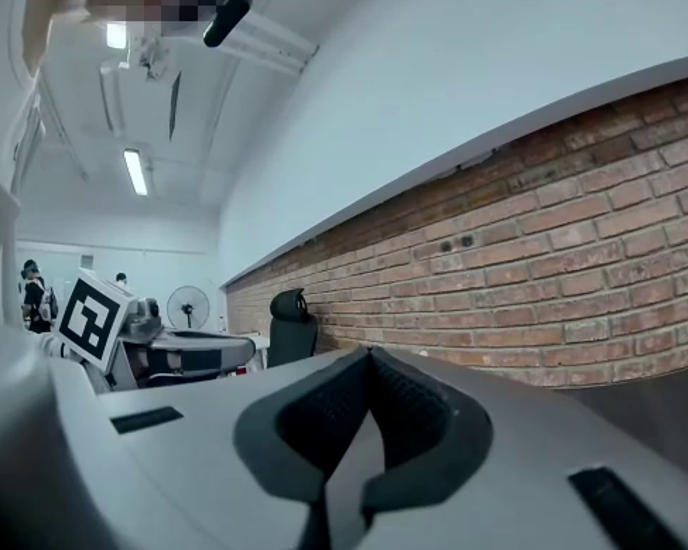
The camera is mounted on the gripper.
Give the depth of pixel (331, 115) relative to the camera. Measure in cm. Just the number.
88.1
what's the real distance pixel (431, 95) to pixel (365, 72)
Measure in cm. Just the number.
44.6
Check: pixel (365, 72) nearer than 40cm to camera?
nope
